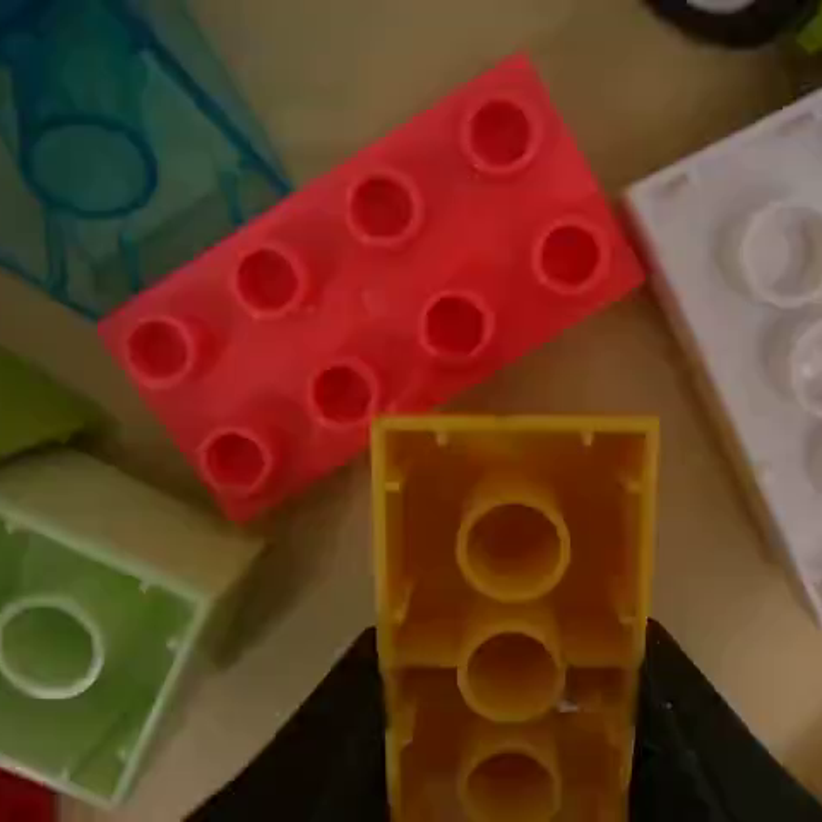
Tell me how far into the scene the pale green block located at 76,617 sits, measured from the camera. The pale green block located at 76,617 sits about 77 mm away.
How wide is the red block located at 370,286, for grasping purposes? I'd say 31 mm.
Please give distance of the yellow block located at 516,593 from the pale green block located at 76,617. My estimate is 51 mm.
